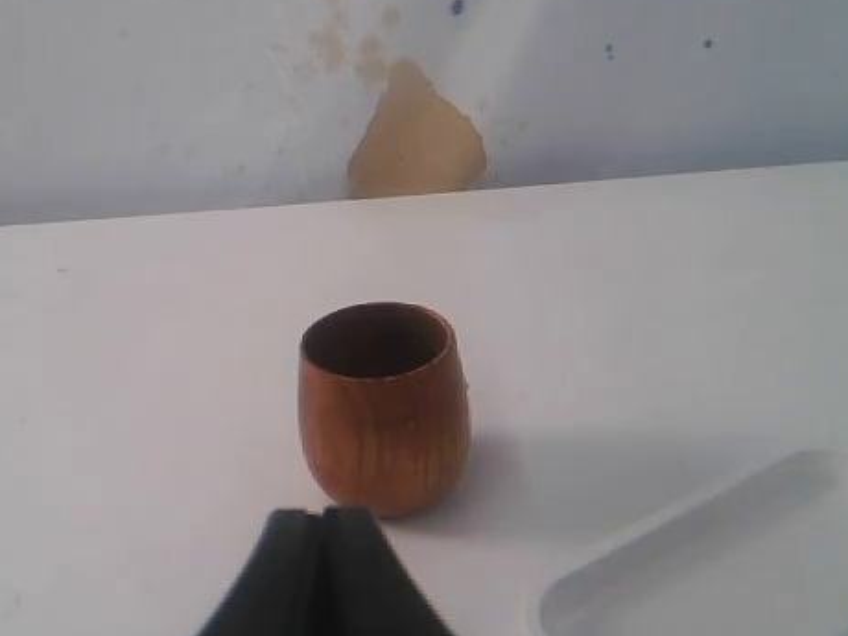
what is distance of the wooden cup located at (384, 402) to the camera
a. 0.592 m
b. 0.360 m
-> b.
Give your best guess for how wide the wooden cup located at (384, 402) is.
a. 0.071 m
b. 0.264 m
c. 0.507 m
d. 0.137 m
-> a.
